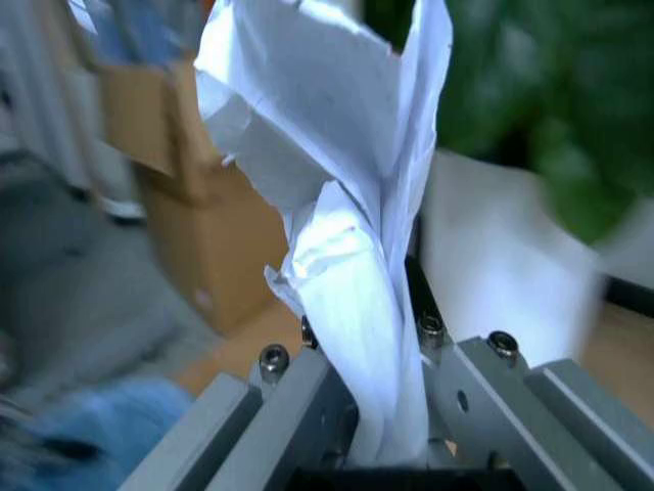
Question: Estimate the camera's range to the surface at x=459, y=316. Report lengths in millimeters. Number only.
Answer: 684

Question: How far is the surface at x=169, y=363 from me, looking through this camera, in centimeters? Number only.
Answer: 89

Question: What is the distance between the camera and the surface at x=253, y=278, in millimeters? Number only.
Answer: 934

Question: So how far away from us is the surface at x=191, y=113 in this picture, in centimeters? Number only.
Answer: 71

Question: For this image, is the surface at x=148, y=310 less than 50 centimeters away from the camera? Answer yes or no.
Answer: No.

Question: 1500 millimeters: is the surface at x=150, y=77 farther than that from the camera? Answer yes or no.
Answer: No.

